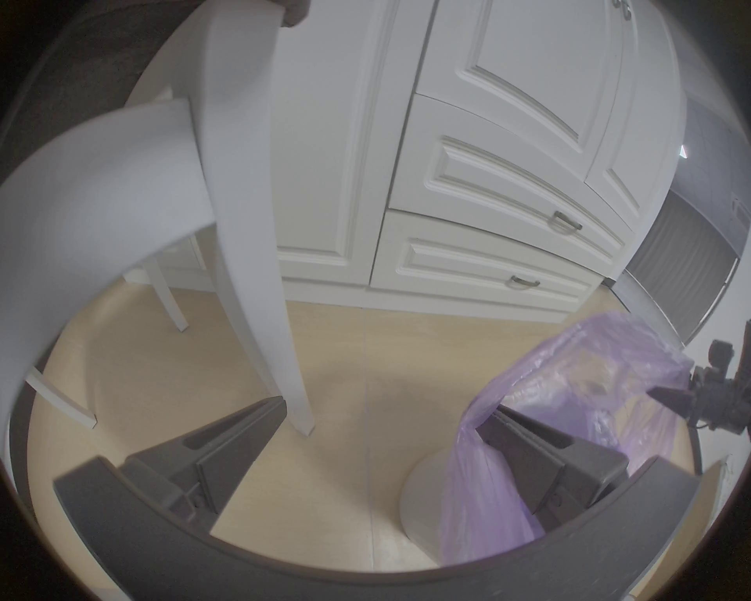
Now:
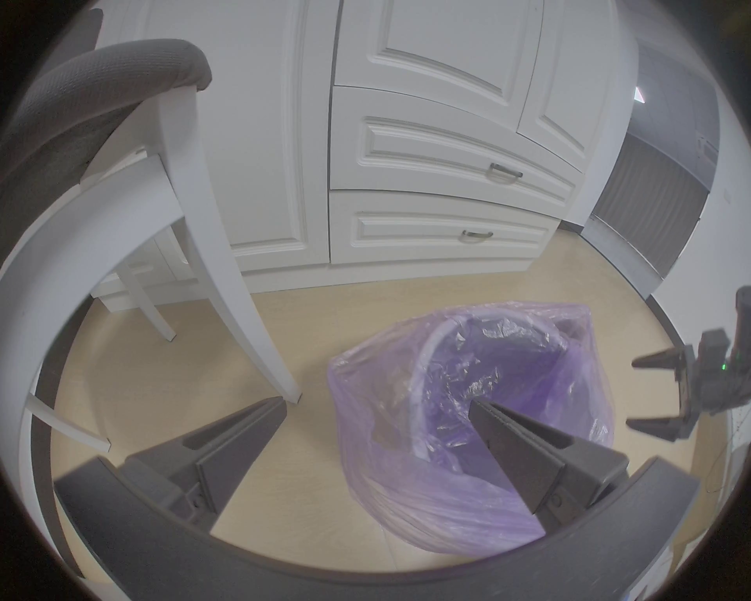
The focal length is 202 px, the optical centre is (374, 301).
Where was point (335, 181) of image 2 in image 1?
[395, 200]
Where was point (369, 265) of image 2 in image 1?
[408, 295]
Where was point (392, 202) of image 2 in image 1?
[449, 234]
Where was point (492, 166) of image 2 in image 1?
[556, 213]
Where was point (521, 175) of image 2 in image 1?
[580, 227]
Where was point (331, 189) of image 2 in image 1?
[389, 208]
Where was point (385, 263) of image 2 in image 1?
[425, 296]
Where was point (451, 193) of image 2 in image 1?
[511, 235]
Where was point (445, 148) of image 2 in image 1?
[515, 187]
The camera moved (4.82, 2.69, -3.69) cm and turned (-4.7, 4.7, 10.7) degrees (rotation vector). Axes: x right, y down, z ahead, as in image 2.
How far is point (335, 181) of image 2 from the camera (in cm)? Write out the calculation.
In image 1: (395, 200)
Lens distortion: too large to triangulate
Depth by eye: about 33.7 cm
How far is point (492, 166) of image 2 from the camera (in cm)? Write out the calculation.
In image 1: (556, 213)
Lens distortion: too large to triangulate
Depth by eye: about 36.1 cm
